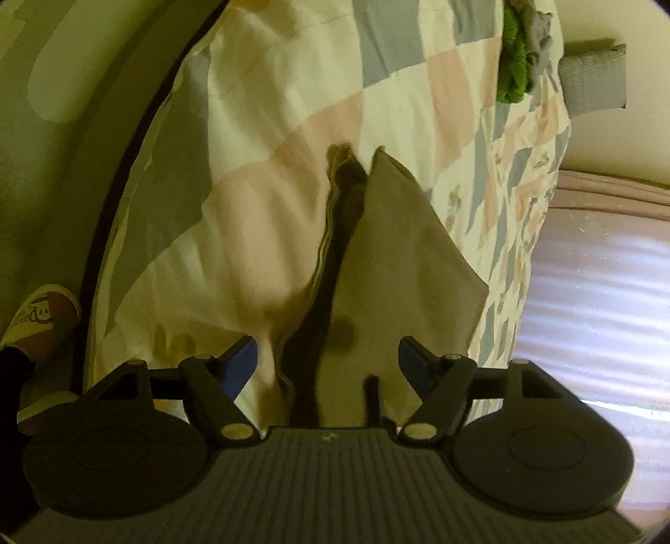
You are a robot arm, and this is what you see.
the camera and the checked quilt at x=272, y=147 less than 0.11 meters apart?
No
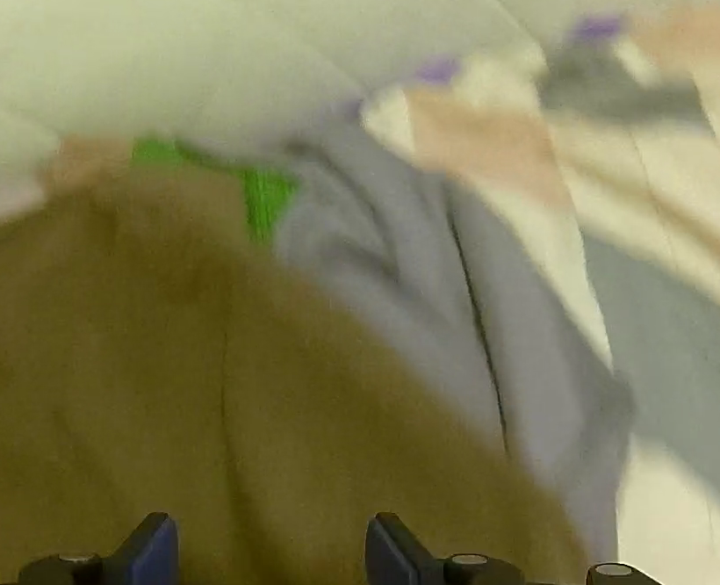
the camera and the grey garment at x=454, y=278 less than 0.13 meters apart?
No
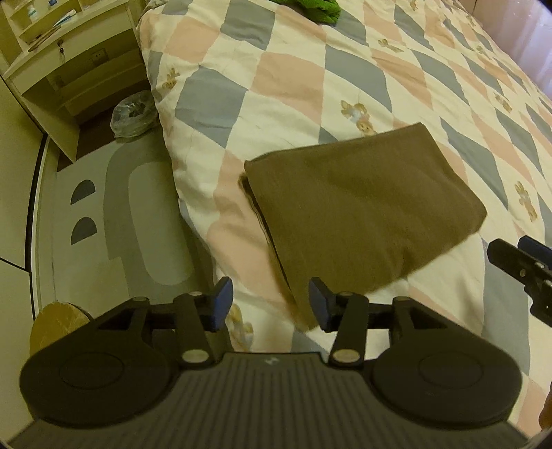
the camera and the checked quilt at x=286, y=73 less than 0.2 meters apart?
No
